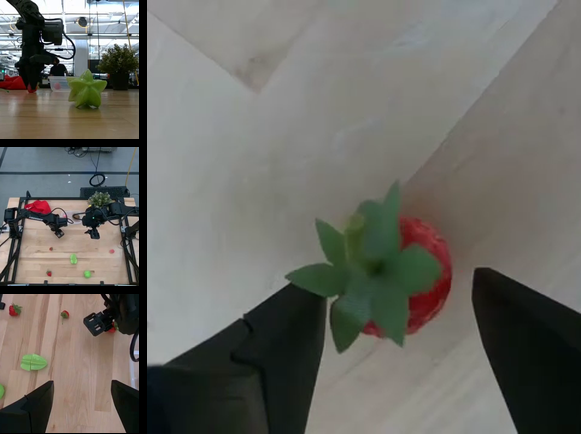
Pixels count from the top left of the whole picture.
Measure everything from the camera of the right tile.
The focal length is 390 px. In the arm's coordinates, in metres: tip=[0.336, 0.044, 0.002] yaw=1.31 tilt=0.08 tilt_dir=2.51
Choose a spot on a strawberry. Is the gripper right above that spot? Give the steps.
Strawberry: pixel (394, 275)
Spot straight below the gripper: (402, 289)
Error right in the picture ~ -0.003 m
Error up in the picture ~ 0.008 m
Picture right, in the arm's axes = (cos(yaw), sin(yaw)) = (cos(1.31), sin(1.31)) = (0.258, 0.966)
Picture up, in the arm's axes = (-sin(yaw), cos(yaw)) = (-0.966, 0.258)
Move = error right * picture right + error up * picture up = -0.003 * (0.258, 0.966) + 0.008 * (-0.966, 0.258) = (-0.009, -0.001) m
Goal = tip + move = (0.336, 0.044) + (-0.009, -0.001) = (0.327, 0.043) m
Distance to move = sqrt((-0.009)**2 + (-0.001)**2) = 0.009 m
Lined up (within 0.02 m)? 0.009 < 0.02, so yes
